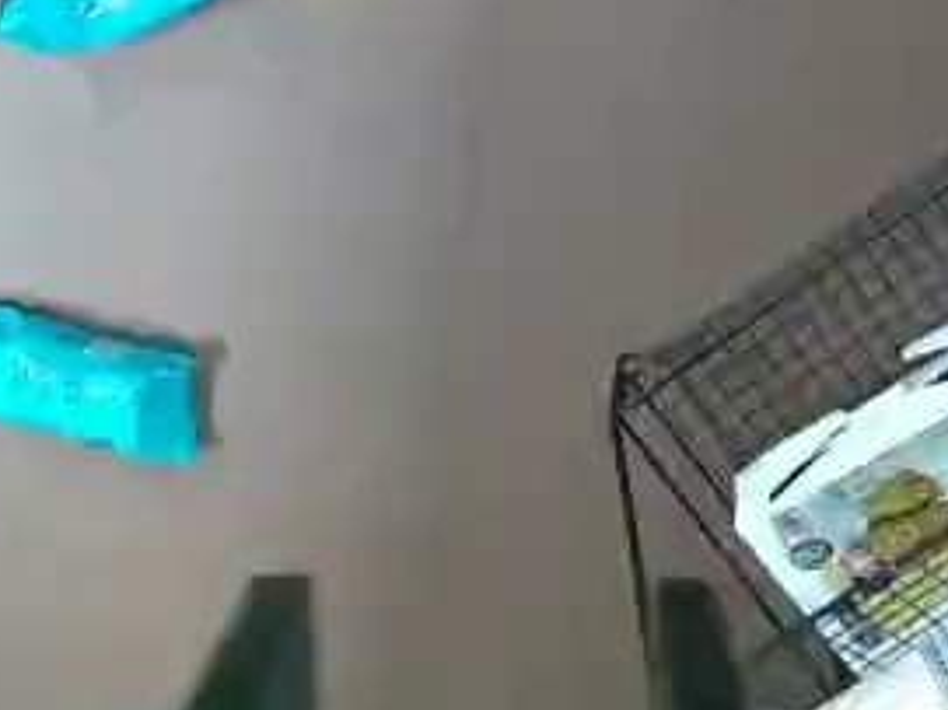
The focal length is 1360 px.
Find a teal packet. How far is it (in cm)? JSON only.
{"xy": [26, 368], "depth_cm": 62.7}
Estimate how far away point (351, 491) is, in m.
0.655
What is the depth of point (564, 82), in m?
0.603
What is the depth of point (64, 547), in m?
0.680
